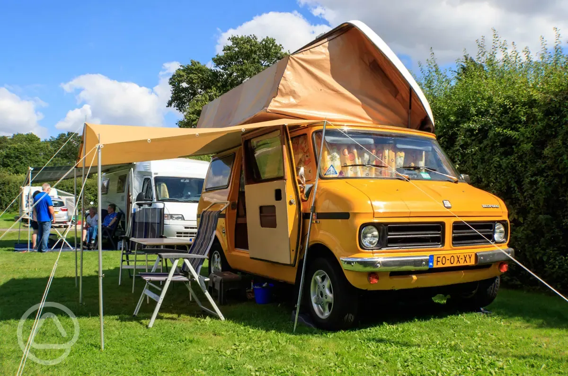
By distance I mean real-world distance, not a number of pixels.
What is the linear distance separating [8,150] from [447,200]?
7294 cm

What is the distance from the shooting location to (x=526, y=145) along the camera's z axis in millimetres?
7199

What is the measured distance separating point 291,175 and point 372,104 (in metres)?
1.74

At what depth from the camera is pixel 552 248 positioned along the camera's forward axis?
7.03 m

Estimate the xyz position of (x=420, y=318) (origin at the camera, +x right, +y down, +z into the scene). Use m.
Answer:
(1.61, 1.55, 5.84)

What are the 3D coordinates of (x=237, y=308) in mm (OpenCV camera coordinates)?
(-627, 1623, 6617)

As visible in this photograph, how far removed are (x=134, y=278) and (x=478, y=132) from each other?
609cm

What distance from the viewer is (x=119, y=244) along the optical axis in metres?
14.1

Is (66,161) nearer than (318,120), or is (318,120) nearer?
(318,120)

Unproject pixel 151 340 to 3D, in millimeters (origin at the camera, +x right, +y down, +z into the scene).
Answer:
(-1368, 1576, 5090)

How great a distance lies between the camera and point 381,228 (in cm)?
484

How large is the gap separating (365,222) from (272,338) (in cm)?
155

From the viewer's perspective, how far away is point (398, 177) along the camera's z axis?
5727 millimetres

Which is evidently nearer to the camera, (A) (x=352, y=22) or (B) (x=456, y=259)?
(B) (x=456, y=259)

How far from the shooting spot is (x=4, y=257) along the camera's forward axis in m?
12.3

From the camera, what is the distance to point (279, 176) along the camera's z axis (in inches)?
237

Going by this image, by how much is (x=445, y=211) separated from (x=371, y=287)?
1120 millimetres

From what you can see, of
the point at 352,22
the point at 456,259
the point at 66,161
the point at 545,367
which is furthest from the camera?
the point at 66,161

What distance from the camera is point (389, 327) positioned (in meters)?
5.37

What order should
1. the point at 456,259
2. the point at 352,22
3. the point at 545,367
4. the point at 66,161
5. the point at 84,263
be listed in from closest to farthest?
the point at 545,367
the point at 456,259
the point at 352,22
the point at 84,263
the point at 66,161

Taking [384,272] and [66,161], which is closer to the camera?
[384,272]

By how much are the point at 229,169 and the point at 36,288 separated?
3.73 meters

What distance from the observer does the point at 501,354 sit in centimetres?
450
